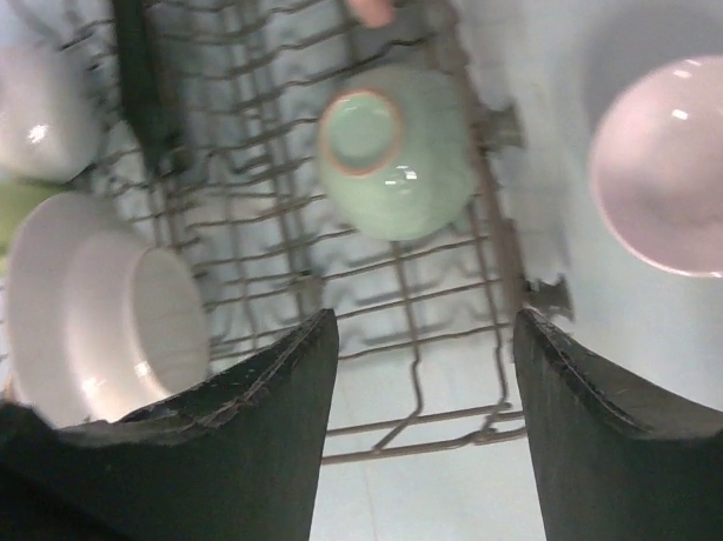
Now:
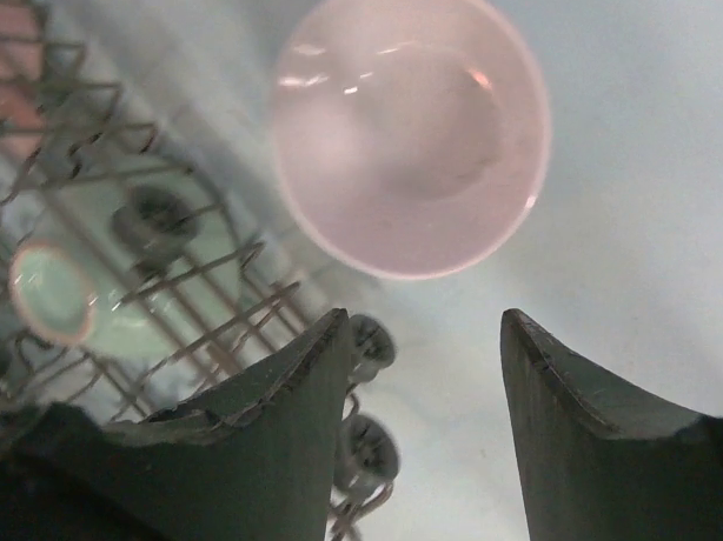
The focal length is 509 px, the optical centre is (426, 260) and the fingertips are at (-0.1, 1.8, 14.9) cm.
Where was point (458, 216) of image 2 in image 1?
[682, 244]
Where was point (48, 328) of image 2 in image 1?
[331, 155]
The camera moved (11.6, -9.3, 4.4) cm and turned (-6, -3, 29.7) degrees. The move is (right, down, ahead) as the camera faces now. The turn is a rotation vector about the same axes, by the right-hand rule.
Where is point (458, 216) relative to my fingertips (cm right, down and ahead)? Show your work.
Same point in image 1: (682, 244)
Lens distortion: small
With the camera's turn undone = (682, 244) rotated by (6, 3, -29.7) degrees = (663, 53)
Disparity in x = 663 - 458 = 205 px
Pixels from centre = 663 - 426 = 237 px
Depth = (focal length * move right - pixels from centre * move ahead) / disparity = (509 * 11.6 - 237 * 4.4) / 205 = (5904.4 - 1042.8) / 205 = 4861.6 / 205 = 23.7 cm
Right of the camera = (x - centre x) * depth / focal length = (458 - 426) * 23.7 / 509 = 1.5 cm
Down from the camera = (y - centre y) * depth / focal length = (216 - 260) * 23.7 / 509 = -2.0 cm
From the fingertips = (right, down, depth) - fingertips = (1.5, -2.0, 23.7) - (-0.1, 1.8, 14.9) = (1.6, -3.8, 8.8) cm
Is that point where the fingertips would close? no
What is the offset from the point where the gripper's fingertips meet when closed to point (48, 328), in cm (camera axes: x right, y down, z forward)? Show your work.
Same point in image 1: (331, 155)
Lens distortion: small
With the camera's turn undone = (331, 155) rotated by (6, 3, -29.7) degrees = (302, 157)
Disparity in x = 302 - 48 = 254 px
Pixels from centre = 302 - 426 = -124 px
Depth = (focal length * move right - pixels from centre * move ahead) / disparity = (509 * 11.6 - (-124) * 4.4) / 254 = (5904.4 - (-545.6)) / 254 = 6450 / 254 = 25.4 cm
Right of the camera ≈ -19.1 cm
Down from the camera ≈ 3.4 cm
From the fingertips = (right, down, depth) - fingertips = (-19.1, 3.4, 25.4) - (-0.1, 1.8, 14.9) = (-19.0, 1.6, 10.5) cm
Is that point where the fingertips would close? no
